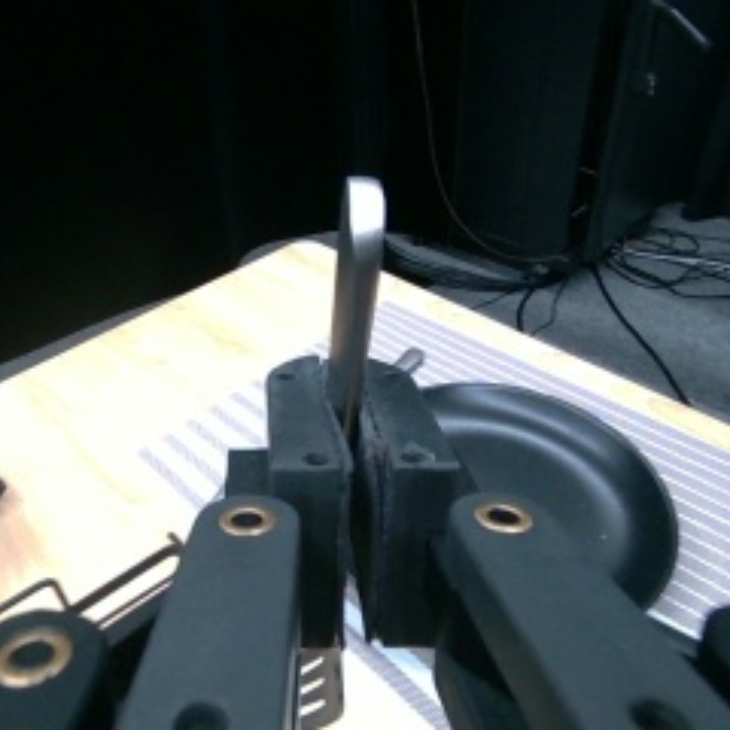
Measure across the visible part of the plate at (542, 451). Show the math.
Actual size ≈ 17.5 cm
Edge pixels: (449, 387), (675, 552)
Apparent size = √((675 - 449)² + (552 - 387)²) = 280 px
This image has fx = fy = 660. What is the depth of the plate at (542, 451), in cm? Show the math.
Distance = focal length · actual size / apparent size = 660 · 17.5 / 280 = 41.2 cm
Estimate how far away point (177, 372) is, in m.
0.58
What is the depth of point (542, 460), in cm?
44.3
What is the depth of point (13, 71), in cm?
106.8
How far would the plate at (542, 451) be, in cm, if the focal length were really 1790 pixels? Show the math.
Distance = focal length · actual size / apparent size = 1790 · 17.5 / 280 = 111.9 cm
